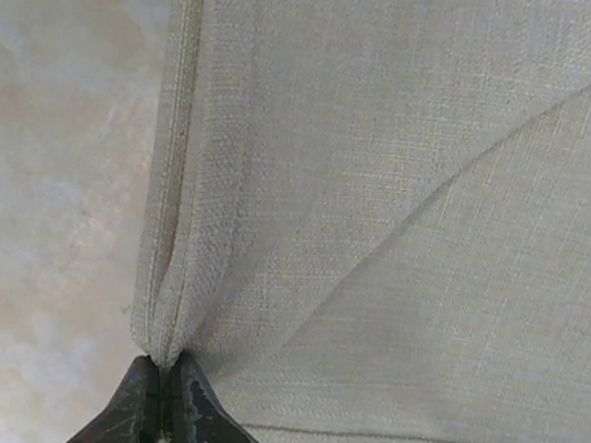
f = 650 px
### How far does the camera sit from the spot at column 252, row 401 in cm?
19

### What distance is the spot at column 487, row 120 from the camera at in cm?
18

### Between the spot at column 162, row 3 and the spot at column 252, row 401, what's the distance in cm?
12

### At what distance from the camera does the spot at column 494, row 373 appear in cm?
20

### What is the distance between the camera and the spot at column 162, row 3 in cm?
17

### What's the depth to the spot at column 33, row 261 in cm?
18

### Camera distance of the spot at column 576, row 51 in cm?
18

